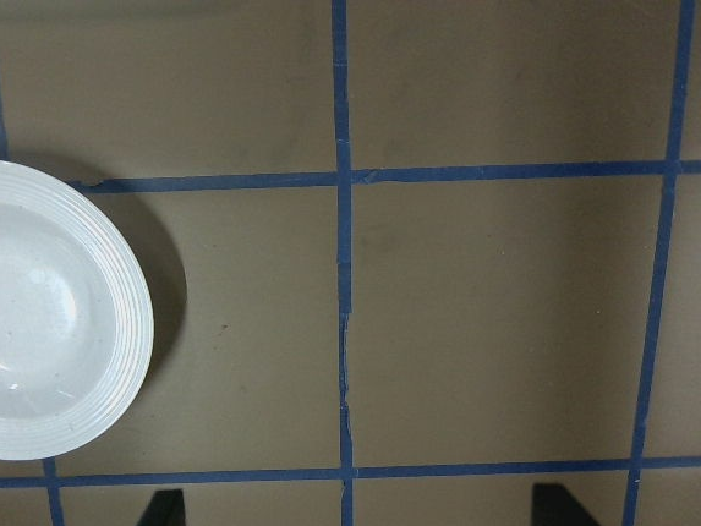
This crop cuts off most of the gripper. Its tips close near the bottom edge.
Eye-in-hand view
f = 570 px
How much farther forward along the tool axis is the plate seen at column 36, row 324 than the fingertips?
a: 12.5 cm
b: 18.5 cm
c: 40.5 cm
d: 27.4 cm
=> d
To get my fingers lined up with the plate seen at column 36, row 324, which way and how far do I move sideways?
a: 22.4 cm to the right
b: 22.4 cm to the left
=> b
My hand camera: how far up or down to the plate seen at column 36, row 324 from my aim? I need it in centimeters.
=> 0.9 cm up
